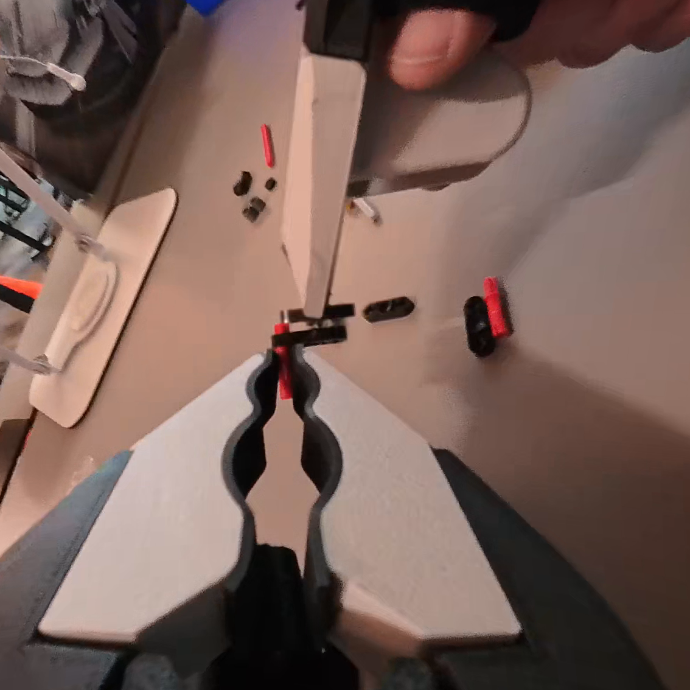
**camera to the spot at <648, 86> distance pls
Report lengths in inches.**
7.5 in

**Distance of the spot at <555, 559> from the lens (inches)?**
2.9 in

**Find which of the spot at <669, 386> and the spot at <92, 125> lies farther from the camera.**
the spot at <92, 125>

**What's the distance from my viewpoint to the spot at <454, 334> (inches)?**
7.5 in

